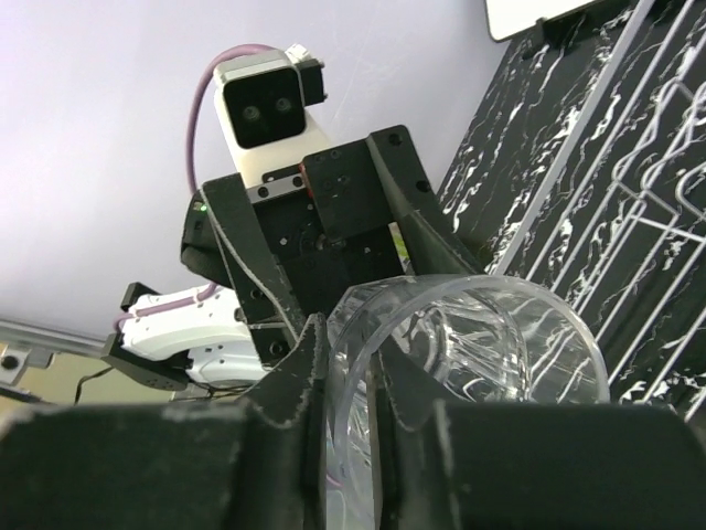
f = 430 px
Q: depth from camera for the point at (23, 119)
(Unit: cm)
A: Around 60.7 centimeters.
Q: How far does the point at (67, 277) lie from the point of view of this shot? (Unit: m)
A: Around 0.702 meters.
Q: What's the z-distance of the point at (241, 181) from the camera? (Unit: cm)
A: Around 21.4 centimeters.
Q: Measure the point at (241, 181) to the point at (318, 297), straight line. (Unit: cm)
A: Around 7.2 centimeters.
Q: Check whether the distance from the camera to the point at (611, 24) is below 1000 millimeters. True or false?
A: True.
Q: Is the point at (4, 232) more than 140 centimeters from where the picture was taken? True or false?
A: False.
